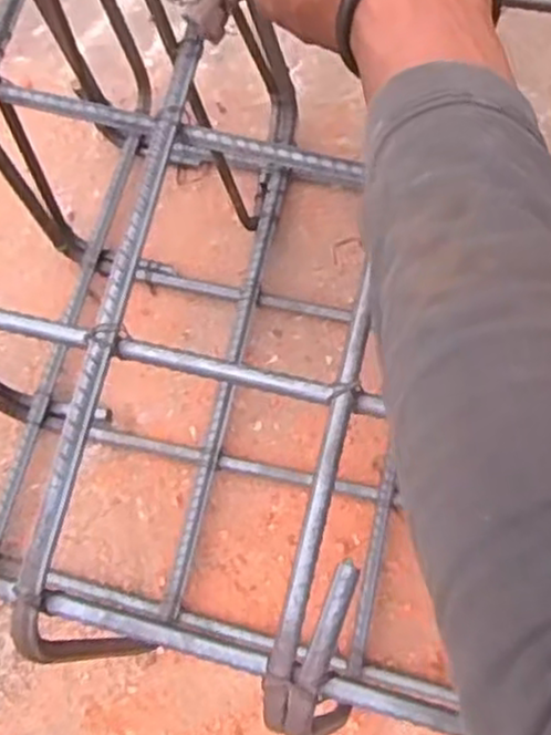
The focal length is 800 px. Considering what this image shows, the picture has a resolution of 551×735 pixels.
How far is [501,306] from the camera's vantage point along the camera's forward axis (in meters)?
0.208

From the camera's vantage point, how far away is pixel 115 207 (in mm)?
613

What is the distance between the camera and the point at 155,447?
1.854 feet

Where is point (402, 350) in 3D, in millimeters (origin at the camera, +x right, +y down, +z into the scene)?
(37, -5, 227)

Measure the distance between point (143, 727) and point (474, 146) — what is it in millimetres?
421

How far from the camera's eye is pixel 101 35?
0.702 m

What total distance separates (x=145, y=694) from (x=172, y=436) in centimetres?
16.9

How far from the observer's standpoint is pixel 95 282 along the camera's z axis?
0.619 metres

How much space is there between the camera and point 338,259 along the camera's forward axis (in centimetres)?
59.9

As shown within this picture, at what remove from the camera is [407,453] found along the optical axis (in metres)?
0.214

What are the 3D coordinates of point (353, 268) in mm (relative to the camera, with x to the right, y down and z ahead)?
(61, -74, 596)

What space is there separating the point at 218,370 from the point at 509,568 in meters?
0.219

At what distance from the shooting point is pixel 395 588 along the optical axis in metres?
0.511

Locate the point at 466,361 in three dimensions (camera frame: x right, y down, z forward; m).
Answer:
(0.051, -0.002, 0.206)

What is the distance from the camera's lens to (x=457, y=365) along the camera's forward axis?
208 millimetres
